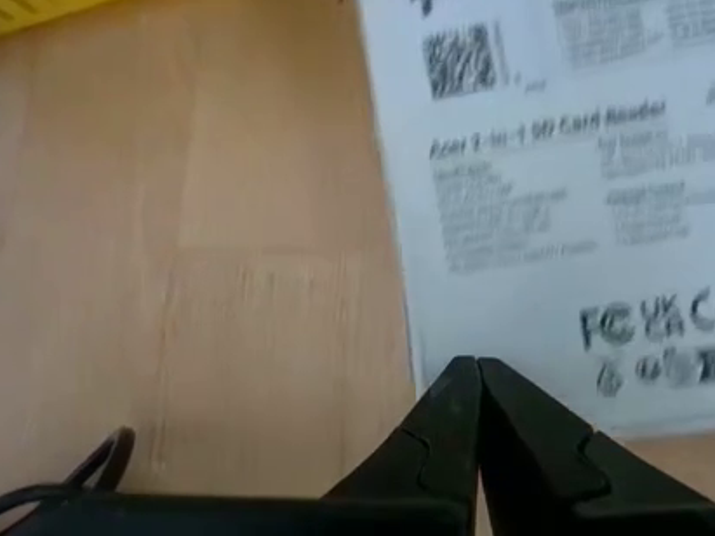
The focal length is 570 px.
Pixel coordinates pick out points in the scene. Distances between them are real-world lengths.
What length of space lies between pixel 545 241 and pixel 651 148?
0.028 metres

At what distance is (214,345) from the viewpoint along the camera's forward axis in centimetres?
13.5

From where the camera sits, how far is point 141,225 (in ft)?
0.474

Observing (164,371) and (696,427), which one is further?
(164,371)

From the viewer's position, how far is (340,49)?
0.471 feet

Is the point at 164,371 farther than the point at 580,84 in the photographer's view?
Yes

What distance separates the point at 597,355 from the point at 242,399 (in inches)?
3.09

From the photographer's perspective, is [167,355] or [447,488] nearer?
[447,488]

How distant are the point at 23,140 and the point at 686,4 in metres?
0.161

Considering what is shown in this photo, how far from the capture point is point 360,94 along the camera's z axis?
14.0 cm

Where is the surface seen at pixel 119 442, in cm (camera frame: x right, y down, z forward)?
(-4.9, 3.6, 11.9)

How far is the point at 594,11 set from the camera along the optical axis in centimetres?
11.2

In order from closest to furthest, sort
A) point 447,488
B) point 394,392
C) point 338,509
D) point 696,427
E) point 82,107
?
point 338,509
point 447,488
point 696,427
point 394,392
point 82,107

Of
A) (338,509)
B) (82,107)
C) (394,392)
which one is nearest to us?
(338,509)

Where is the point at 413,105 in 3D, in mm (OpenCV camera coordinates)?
(12, -34, 118)

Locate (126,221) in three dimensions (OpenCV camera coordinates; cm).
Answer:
(-5.7, -1.1, 14.5)

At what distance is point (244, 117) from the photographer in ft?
0.475

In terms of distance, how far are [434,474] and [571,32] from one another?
9.4cm

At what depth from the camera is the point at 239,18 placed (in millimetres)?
150

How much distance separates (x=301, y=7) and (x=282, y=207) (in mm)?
53

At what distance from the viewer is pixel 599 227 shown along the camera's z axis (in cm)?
10.6

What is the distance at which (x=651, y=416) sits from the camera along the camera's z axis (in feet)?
0.336

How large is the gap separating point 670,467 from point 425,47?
0.336 ft
